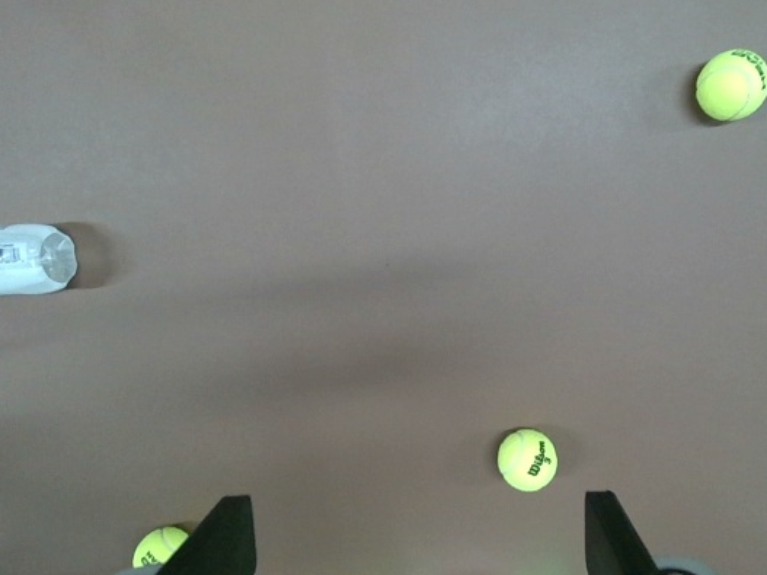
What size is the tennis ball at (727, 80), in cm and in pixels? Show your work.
True span: about 6.4 cm
Opposite edges: (709, 61), (755, 108)
Apparent span = sqrt((755 - 709)^2 + (108 - 61)^2) = 66 px
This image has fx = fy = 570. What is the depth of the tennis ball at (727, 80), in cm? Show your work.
Distance from the camera = focal length * true span / apparent span = 570 * 6.4 / 66 = 55.3 cm
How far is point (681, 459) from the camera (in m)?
0.684
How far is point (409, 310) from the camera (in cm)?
65.0
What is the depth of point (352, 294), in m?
0.647
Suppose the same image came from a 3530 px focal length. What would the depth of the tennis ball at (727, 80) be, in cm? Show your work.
Distance from the camera = focal length * true span / apparent span = 3530 * 6.4 / 66 = 342.3 cm
